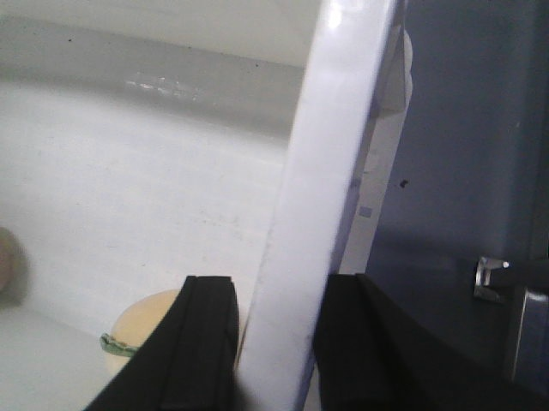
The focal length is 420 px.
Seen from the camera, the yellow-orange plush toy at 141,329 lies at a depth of 27.4 centimeters.
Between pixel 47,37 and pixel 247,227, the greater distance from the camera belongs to pixel 47,37.
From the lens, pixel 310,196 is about 9.1 centimeters away.
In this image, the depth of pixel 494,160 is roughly 109.6 centimeters.
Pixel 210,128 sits 33.6 centimeters from the camera.
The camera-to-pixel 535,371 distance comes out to 94.0 centimeters.
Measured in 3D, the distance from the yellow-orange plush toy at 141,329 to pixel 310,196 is 22.3 centimeters.
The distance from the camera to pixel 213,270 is 32.6 centimeters.
